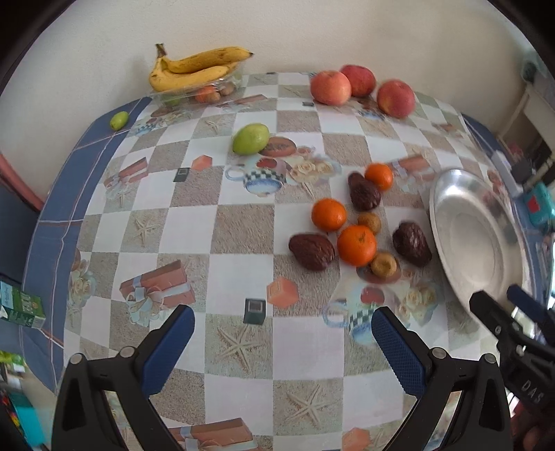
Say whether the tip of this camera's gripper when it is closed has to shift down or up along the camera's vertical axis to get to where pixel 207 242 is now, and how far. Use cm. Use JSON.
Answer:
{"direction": "up", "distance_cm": 3.7}

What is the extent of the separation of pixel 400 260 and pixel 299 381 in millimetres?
167

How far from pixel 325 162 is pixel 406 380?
10.28 inches

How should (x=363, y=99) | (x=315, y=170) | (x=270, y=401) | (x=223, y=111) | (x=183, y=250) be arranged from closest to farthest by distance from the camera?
(x=270, y=401)
(x=183, y=250)
(x=315, y=170)
(x=223, y=111)
(x=363, y=99)

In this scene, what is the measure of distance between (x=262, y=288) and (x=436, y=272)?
8.10 inches

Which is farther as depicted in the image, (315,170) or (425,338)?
(315,170)

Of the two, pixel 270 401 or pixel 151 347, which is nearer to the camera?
pixel 151 347

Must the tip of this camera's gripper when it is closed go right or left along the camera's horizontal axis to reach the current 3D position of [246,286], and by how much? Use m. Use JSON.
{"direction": "left", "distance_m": 0.034}

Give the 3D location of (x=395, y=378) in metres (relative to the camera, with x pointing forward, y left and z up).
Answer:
(0.164, -0.118, -0.138)

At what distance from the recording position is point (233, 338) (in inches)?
7.35

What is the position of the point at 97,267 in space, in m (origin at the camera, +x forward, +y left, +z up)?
(0.213, 0.254, -0.032)

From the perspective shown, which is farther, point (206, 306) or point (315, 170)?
point (315, 170)

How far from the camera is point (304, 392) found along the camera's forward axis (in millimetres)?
166

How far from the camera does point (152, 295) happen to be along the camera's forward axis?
0.661ft

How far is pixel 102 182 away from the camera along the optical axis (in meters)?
0.268

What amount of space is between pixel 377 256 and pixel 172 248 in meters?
0.223

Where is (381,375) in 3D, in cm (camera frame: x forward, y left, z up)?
(16.7, -10.0, -13.2)

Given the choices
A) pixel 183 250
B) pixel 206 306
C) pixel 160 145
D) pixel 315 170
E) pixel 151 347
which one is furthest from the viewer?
pixel 160 145

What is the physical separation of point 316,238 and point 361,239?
42mm

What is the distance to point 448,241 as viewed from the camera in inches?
8.68

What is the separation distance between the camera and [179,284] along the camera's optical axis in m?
0.207

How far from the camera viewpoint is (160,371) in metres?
0.065

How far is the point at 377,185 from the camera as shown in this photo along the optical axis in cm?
22.6

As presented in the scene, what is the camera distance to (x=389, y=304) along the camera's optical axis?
19.4cm

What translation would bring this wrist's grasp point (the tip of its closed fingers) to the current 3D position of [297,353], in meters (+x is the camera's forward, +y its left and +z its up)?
(0.050, -0.015, -0.067)

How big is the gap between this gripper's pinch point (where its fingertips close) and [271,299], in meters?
0.072

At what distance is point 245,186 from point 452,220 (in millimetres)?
293
